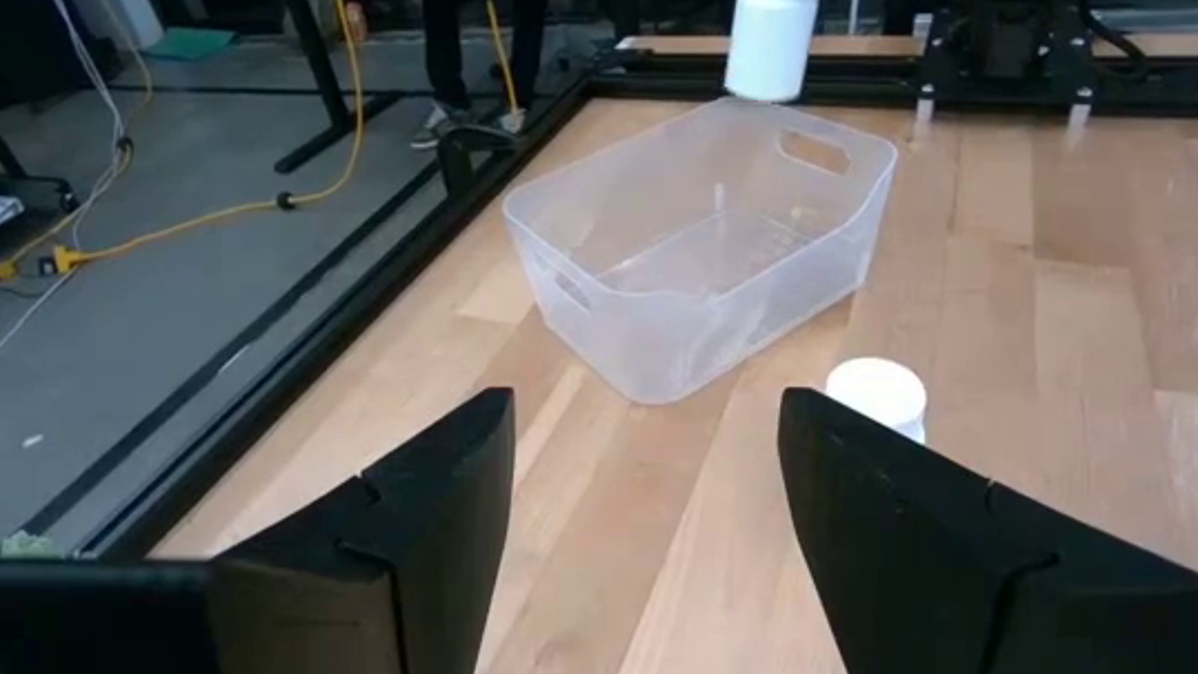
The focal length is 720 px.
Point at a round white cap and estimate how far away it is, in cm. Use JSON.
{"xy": [872, 383], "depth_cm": 27.9}
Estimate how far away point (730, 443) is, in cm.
35.3
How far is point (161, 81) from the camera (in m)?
4.27
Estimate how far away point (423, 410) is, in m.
0.41
